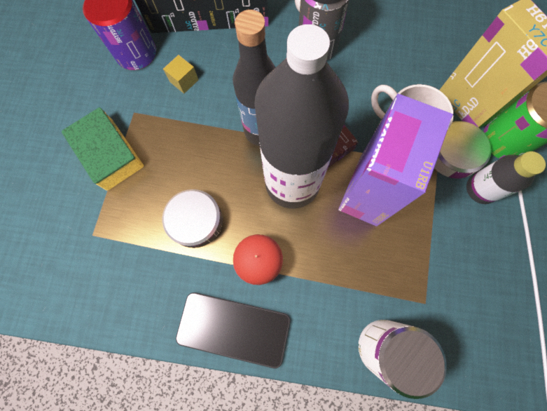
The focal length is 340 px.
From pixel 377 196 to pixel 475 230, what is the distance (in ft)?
0.71

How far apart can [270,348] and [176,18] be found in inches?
22.09

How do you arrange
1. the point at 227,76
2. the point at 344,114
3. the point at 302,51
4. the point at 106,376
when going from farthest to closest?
1. the point at 106,376
2. the point at 227,76
3. the point at 344,114
4. the point at 302,51

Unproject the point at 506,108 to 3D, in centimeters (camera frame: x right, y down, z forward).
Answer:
(35.2, -14.7, 51.2)

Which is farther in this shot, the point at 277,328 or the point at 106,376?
the point at 106,376

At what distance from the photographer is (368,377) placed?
18.42 inches

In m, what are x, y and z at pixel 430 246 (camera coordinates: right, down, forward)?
(0.237, 0.062, 0.511)

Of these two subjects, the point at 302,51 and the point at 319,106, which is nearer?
the point at 302,51

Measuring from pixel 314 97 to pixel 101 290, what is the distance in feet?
1.41

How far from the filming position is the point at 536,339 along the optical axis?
1.561 feet

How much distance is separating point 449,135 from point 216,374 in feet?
3.68

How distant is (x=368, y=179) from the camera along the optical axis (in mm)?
374

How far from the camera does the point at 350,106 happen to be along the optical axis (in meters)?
0.57

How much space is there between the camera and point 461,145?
51.3 cm

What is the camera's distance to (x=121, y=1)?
50.1cm

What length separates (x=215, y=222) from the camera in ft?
1.61

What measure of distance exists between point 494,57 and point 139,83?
21.59 inches

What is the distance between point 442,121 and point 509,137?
0.21m

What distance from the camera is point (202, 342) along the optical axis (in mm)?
476

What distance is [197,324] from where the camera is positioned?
48.2cm

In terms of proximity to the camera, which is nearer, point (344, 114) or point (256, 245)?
point (344, 114)

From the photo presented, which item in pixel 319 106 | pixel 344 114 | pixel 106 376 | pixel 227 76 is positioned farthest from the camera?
pixel 106 376

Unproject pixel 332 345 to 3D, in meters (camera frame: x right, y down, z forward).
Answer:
(0.083, 0.198, 0.479)
